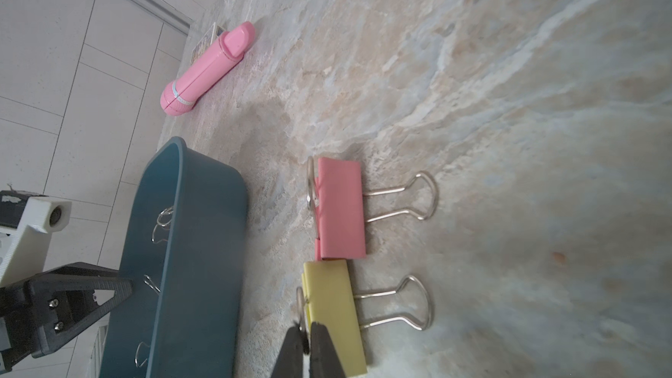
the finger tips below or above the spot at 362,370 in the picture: above
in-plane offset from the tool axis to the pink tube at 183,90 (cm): left 18.1 and up 4.3
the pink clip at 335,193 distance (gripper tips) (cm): 6.6
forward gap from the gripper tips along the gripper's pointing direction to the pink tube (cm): 33.0
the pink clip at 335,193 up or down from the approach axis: up
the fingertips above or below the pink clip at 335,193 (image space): below
